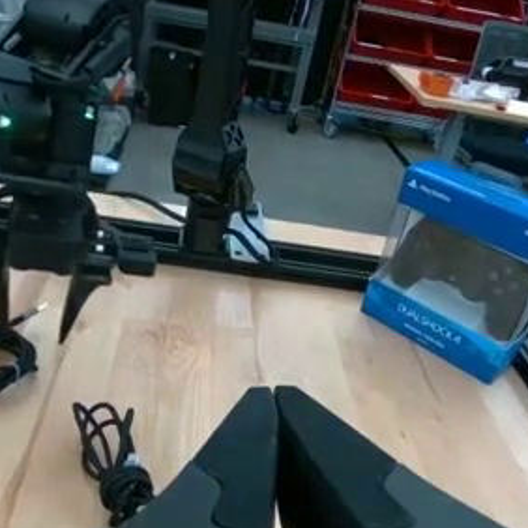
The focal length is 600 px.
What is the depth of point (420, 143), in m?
4.460
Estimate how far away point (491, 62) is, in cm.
264.6
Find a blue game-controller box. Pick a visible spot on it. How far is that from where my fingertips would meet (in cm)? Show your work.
Where the fingertips would meet: pixel (264, 407), depth ≈ 10.9 cm
Blue game-controller box: pixel (480, 240), depth ≈ 59.9 cm
Ahead = object depth - fingertip depth = 59.9 - 10.9 = 49.0 cm
Right of the fingertips ≈ 26.4 cm
Down from the fingertips ≈ -8.3 cm
Distance = sqrt(ahead^2 + right^2 + down^2) = sqrt(49.0^2 + 26.4^2 + (-8.3)^2) = 56.3 cm
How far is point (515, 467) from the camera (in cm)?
53.9
